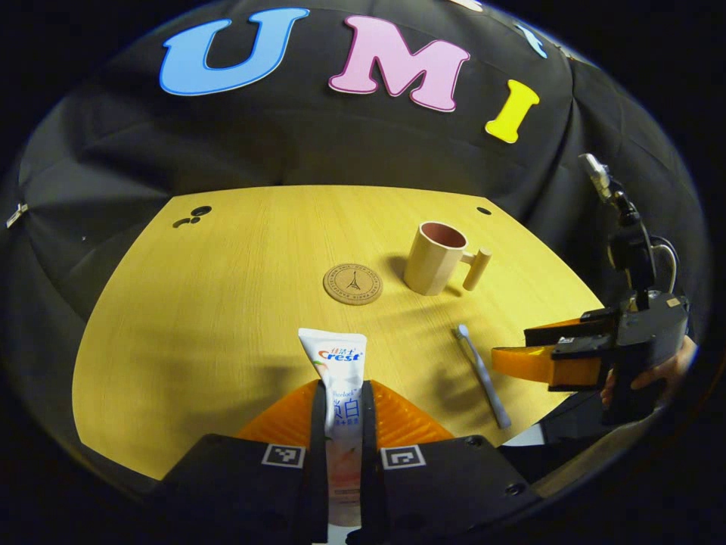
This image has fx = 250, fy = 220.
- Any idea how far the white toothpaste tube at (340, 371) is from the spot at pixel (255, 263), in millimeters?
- 293 mm.
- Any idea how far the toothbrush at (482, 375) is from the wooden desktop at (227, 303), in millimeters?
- 358 mm.
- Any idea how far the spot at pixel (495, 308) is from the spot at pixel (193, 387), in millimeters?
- 461 mm.
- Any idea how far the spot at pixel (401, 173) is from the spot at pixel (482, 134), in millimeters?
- 311 mm.
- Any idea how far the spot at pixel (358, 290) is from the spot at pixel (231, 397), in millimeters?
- 235 mm.
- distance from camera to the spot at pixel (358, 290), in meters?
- 0.351 m.
